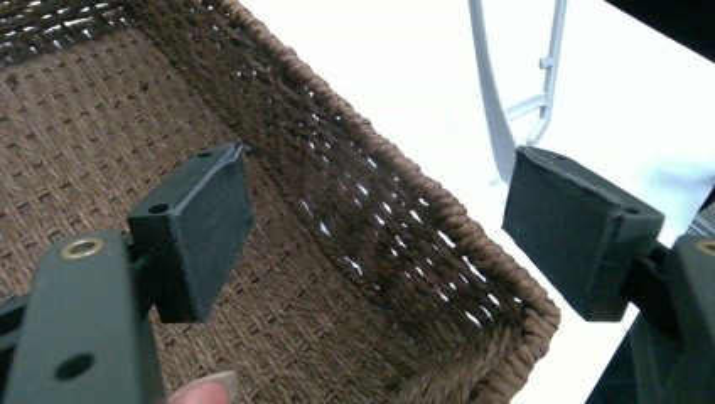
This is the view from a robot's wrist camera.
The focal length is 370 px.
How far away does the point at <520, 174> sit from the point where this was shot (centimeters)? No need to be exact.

~10 centimeters

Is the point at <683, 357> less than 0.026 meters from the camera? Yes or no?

No

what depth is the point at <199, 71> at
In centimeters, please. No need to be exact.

~26 centimeters

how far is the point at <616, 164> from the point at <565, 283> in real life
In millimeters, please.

~317 millimeters

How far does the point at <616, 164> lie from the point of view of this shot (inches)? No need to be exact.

~13 inches

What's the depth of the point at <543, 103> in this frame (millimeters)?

~361 millimeters

